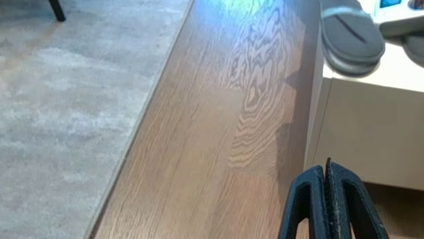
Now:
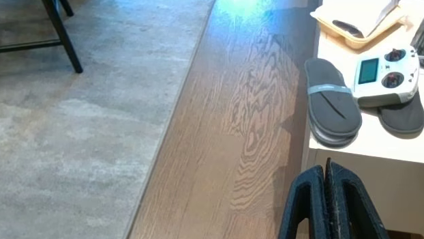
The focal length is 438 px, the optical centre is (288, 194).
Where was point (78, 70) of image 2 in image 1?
[60, 19]
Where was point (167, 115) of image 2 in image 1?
[158, 67]
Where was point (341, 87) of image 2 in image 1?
[360, 11]
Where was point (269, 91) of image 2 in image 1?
[272, 46]
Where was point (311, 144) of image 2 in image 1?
[325, 73]
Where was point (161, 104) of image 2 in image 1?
[152, 55]
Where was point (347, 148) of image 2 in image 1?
[368, 78]
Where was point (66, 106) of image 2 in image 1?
[45, 55]
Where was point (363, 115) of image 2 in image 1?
[386, 43]
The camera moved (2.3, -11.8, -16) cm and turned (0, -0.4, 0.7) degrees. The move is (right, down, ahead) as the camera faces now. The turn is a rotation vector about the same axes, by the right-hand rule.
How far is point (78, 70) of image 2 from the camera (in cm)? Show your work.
Same point in image 1: (60, 19)
Lens distortion: small
Corrected for the turn = (60, 19) rotated by (0, 0.4, -0.7) degrees = (62, 22)
Shift in y = 22 - 70 = -48 px
Pixels from centre = 22 - 194 = -172 px
Depth = (focal length * move down - pixels from centre * move ahead) / shift = (438 * (-11.8) - (-172) * (-16)) / (-48) = (-5168.4 - 2752) / (-48) = -7920.4 / (-48) = 165.0 cm
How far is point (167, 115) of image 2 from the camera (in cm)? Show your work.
Same point in image 1: (158, 67)
Lens distortion: small
Corrected for the turn = (158, 67) rotated by (0, 0.4, -0.7) degrees = (160, 69)
Shift in y = 69 - 115 = -46 px
Pixels from centre = 69 - 194 = -125 px
Depth = (focal length * move down - pixels from centre * move ahead) / shift = (438 * (-11.8) - (-125) * (-16)) / (-46) = (-5168.4 - 2000) / (-46) = -7168.4 / (-46) = 155.8 cm
